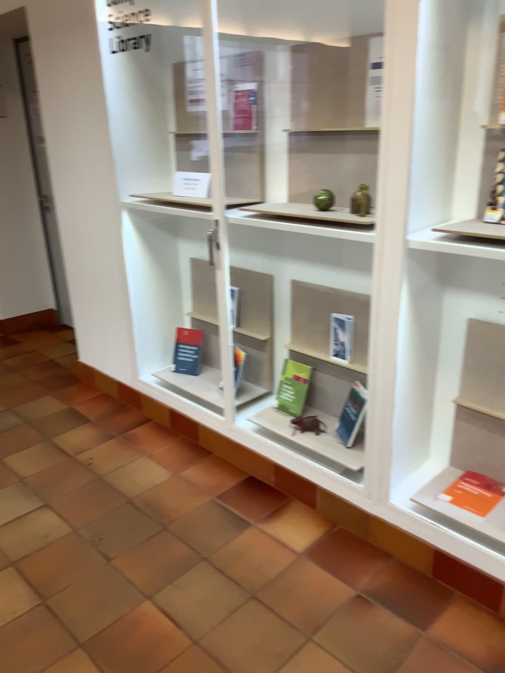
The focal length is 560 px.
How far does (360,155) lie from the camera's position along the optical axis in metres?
2.12

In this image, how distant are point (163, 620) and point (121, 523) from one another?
0.53 metres

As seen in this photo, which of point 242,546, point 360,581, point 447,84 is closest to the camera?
point 447,84

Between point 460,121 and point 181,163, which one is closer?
point 460,121

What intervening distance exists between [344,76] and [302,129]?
0.25m

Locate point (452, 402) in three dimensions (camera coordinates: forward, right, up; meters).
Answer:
(2.09, 0.75, -0.27)

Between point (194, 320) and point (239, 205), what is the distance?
94cm

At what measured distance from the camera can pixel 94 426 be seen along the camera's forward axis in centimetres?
297

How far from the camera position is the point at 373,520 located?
206cm

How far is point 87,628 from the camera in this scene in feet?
5.81

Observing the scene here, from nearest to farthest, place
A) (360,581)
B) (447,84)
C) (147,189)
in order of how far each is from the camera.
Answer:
(447,84) < (360,581) < (147,189)

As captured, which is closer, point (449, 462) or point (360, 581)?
point (360, 581)

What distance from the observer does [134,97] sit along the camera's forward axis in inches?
109

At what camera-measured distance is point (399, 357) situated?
77.8 inches

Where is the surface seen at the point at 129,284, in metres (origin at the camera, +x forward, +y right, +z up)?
(2.92, -0.64, 0.24)

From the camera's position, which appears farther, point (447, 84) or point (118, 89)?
point (118, 89)

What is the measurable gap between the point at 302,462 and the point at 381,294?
0.90 meters

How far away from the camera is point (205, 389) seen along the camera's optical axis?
9.47 ft

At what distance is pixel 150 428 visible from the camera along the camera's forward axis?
9.57 ft

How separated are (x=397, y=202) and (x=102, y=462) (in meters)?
1.81

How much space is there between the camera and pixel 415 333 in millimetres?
2072

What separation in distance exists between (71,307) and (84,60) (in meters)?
1.34

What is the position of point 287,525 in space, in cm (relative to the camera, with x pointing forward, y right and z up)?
(220, 14, -77)
